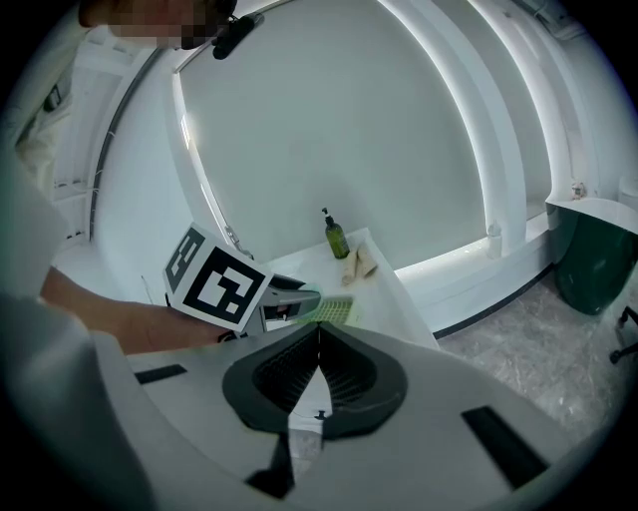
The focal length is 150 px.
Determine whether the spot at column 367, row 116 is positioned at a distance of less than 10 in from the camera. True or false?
false
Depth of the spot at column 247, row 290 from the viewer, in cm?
12.0 cm
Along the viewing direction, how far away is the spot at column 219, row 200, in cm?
81.6 cm
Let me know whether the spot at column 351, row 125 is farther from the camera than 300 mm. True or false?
true
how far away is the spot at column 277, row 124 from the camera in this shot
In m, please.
0.621 m
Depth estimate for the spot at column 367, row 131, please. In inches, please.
23.2 in
